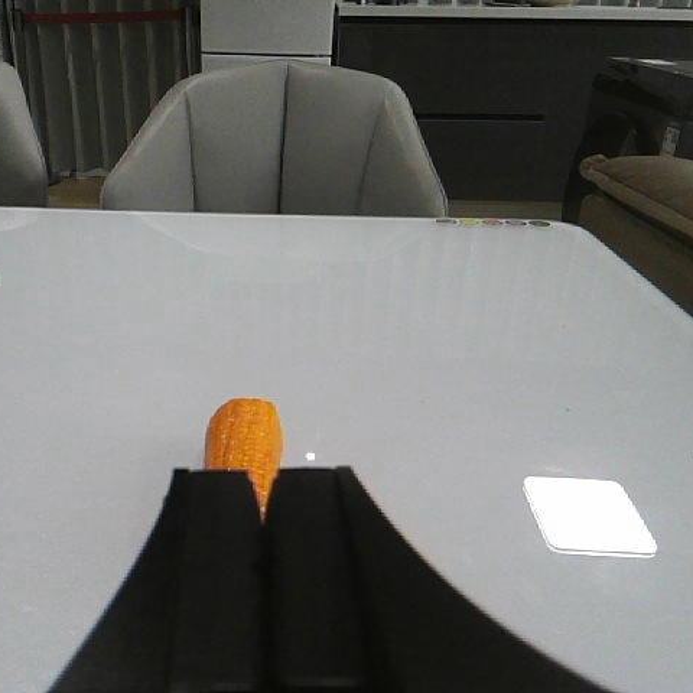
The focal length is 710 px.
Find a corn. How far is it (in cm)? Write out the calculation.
Position in the image: (246, 432)
Opposite edges: (205, 446), (279, 461)
Apparent size = sqrt((279 - 205)**2 + (461 - 446)**2) = 76 px
True size ~ 4.0 cm
Depth = focal length * true size / apparent size = 710 * 4.0 / 76 = 37.4 cm
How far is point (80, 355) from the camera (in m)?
0.55
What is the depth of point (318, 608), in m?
0.09
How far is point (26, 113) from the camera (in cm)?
113.3
